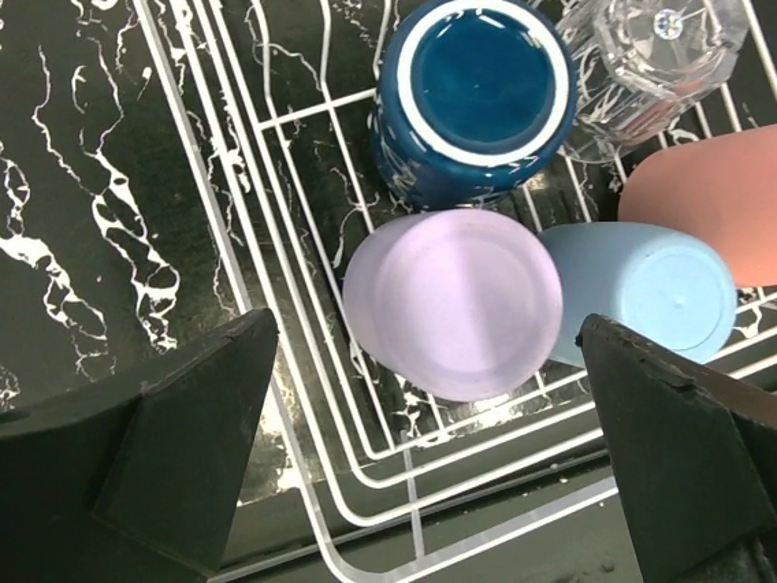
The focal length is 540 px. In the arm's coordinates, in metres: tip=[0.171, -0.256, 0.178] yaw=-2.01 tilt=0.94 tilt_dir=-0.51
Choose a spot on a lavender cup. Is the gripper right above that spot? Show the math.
Lavender cup: pixel (452, 303)
Going straight down, the gripper lands at: (425, 325)
Error right in the picture ≈ 0.008 m
Error up in the picture ≈ 0.007 m
Picture right, in the arm's axes = (cos(yaw), sin(yaw)) = (cos(-2.01), sin(-2.01)) = (-0.425, -0.905)
Picture up, in the arm's axes = (-sin(yaw), cos(yaw)) = (0.905, -0.425)
Move = error right × picture right + error up × picture up = 0.008 × (-0.425, -0.905) + 0.007 × (0.905, -0.425) = (0.003, -0.010) m
New position = tip + move = (0.171, -0.256) + (0.003, -0.010) = (0.174, -0.266) m
Length of the move = √(0.003² + (-0.010)²) = 0.010 m
Lined up (within 0.02 m)? 0.010 < 0.02, so yes
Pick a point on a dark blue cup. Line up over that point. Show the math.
Dark blue cup: pixel (476, 91)
Going straight down, the gripper lands at: (425, 325)
Error right in the picture ≈ 0.023 m
Error up in the picture ≈ 0.092 m
Picture right, in the arm's axes = (cos(yaw), sin(yaw)) = (cos(-2.01), sin(-2.01)) = (-0.425, -0.905)
Picture up, in the arm's axes = (-sin(yaw), cos(yaw)) = (0.905, -0.425)
Move = error right × picture right + error up × picture up = 0.023 × (-0.425, -0.905) + 0.092 × (0.905, -0.425) = (0.073, -0.060) m
New position = tip + move = (0.171, -0.256) + (0.073, -0.060) = (0.244, -0.316) m
Length of the move = √(0.073² + (-0.060)²) = 0.094 m
Already lined up (within 0.02 m)? 0.094 ≥ 0.02, so no
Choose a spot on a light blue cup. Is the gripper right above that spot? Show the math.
Light blue cup: pixel (640, 297)
Going straight down, the gripper lands at: (425, 325)
Error right in the picture ≈ 0.083 m
Error up in the picture ≈ 0.009 m
Picture right, in the arm's axes = (cos(yaw), sin(yaw)) = (cos(-2.01), sin(-2.01)) = (-0.425, -0.905)
Picture up, in the arm's axes = (-sin(yaw), cos(yaw)) = (0.905, -0.425)
Move = error right × picture right + error up × picture up = 0.083 × (-0.425, -0.905) + 0.009 × (0.905, -0.425) = (-0.027, -0.079) m
New position = tip + move = (0.171, -0.256) + (-0.027, -0.079) = (0.144, -0.335) m
Length of the move = √((-0.027)² + (-0.079)²) = 0.083 m
Lined up (within 0.02 m)? 0.083 ≥ 0.02, so no
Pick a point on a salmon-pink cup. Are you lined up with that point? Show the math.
Salmon-pink cup: pixel (764, 200)
Going straight down, the gripper lands at: (425, 325)
Error right in the picture ≈ 0.134 m
Error up in the picture ≈ 0.047 m
Picture right, in the arm's axes = (cos(yaw), sin(yaw)) = (cos(-2.01), sin(-2.01)) = (-0.425, -0.905)
Picture up, in the arm's axes = (-sin(yaw), cos(yaw)) = (0.905, -0.425)
Move = error right × picture right + error up × picture up = 0.134 × (-0.425, -0.905) + 0.047 × (0.905, -0.425) = (-0.014, -0.141) m
New position = tip + move = (0.171, -0.256) + (-0.014, -0.141) = (0.157, -0.397) m
Length of the move = √((-0.014)² + (-0.141)²) = 0.142 m
Lined up (within 0.02 m)? 0.142 ≥ 0.02, so no
